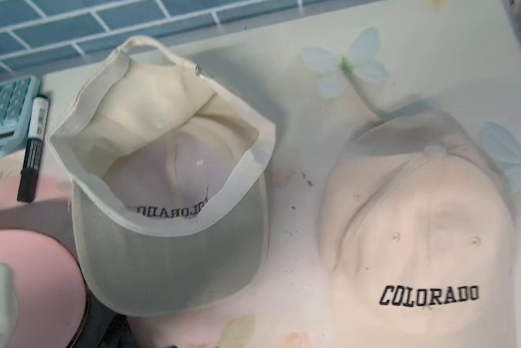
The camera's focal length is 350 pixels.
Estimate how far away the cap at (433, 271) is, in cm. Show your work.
True size ≈ 17.2 cm
Edge pixels: (330, 290), (514, 257)
Apparent size = √((514 - 330)² + (290 - 257)²) = 187 px
Depth = focal length · true size / apparent size = 350 · 17.2 / 187 = 32.2 cm
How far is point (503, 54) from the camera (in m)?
0.439
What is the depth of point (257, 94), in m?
0.462
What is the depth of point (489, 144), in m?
0.402
